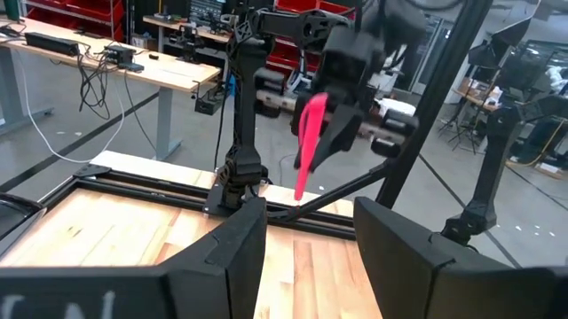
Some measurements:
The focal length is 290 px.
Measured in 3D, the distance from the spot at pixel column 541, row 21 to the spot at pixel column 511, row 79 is 33 inches.
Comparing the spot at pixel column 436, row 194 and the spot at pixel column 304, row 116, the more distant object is the spot at pixel column 436, row 194.
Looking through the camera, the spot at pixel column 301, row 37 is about 16 inches away.
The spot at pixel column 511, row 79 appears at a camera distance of 183 inches.
